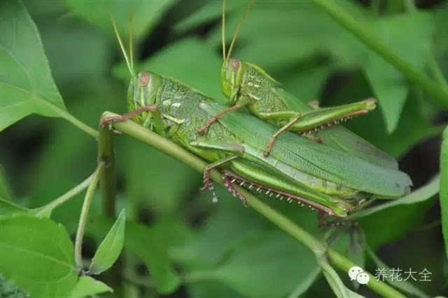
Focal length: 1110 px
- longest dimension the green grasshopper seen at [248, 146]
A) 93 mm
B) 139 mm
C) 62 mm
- C
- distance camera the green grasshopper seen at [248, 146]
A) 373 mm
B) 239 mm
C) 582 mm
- B
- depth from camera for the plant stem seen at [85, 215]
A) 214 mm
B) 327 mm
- A
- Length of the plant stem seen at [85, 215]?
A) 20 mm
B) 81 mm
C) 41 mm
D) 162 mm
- A
